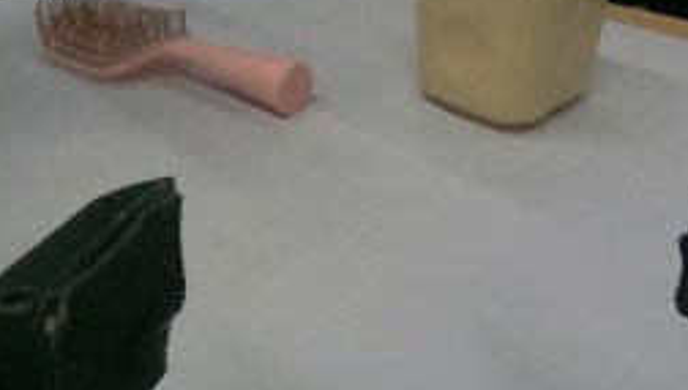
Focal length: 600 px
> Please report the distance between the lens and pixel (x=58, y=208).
279 millimetres
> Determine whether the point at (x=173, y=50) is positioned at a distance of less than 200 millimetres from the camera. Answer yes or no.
no
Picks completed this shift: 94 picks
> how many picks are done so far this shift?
94 picks
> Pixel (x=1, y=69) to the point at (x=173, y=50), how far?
134 millimetres
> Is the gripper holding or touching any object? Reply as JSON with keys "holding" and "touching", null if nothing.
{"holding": null, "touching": null}
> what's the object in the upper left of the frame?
a pink hairbrush
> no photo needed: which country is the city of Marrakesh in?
Morocco
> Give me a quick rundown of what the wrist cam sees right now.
A pale table surface with a pink hairbrush at the upper left and a cream-colored container at the upper right, both cut off by the top of the frame. Dark gripper fingers show at the lower left and the right edge, with empty table between them.
